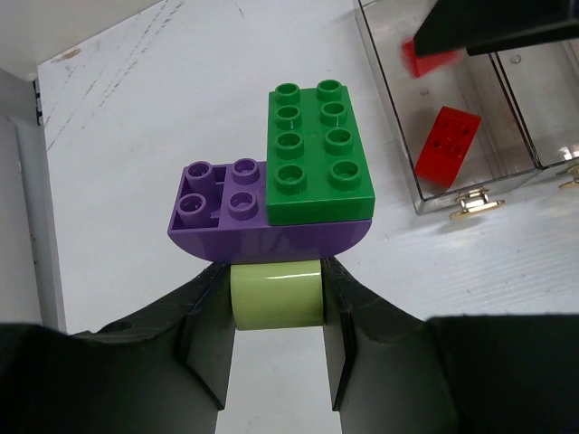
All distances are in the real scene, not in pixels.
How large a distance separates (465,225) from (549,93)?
0.434 feet

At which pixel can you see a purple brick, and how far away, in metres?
(217,203), 0.123 metres

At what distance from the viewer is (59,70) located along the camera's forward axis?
0.46 m

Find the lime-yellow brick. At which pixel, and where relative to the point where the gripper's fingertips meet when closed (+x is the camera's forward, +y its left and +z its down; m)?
[277,303], offset (-0.027, -0.001, 0.012)

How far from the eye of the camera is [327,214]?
0.10m

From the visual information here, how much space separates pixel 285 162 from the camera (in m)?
0.11

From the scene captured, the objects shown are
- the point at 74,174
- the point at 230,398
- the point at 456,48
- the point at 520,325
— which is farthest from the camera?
the point at 74,174

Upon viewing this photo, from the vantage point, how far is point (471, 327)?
3.3 cm

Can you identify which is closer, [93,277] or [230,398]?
[230,398]

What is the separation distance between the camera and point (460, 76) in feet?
1.05

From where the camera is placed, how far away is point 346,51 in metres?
0.35

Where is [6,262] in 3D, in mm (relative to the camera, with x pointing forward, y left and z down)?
(447, 364, 52)

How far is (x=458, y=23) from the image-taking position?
0.18 m

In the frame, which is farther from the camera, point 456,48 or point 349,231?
point 456,48

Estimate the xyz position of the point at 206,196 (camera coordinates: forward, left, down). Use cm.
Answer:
(12.2, 2.9, -0.9)

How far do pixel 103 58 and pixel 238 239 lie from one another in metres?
0.45

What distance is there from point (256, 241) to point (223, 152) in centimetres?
28.0

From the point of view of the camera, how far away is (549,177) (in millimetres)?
280

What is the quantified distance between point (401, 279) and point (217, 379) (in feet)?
0.78
